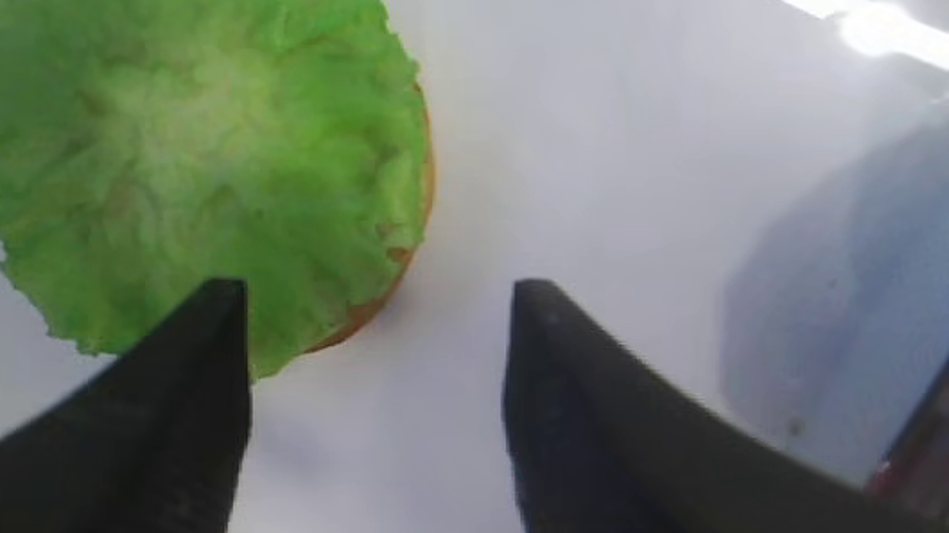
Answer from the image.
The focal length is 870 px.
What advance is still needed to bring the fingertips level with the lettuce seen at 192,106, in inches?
4.0 in.

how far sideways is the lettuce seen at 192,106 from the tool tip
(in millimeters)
45 mm left.

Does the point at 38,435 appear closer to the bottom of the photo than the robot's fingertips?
Yes.

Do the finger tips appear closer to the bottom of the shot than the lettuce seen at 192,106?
Yes.

